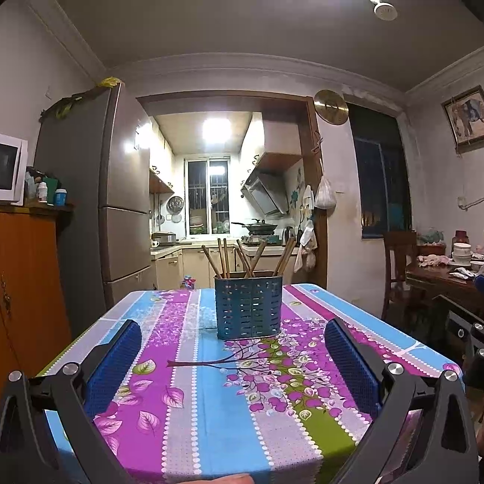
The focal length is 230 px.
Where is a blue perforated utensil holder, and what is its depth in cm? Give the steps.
Pixel: (248, 305)
Opposite edges: (216, 307), (281, 303)
Span in pixels = √((281 - 216)² + (307 - 303)²) = 65 px
Real span ≈ 14.1 cm
Distance from the camera = focal length × real span / span in pixels = 230 × 14.1 / 65 = 49.9 cm
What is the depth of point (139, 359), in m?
0.39
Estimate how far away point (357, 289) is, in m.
1.74
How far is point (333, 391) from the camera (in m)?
0.28
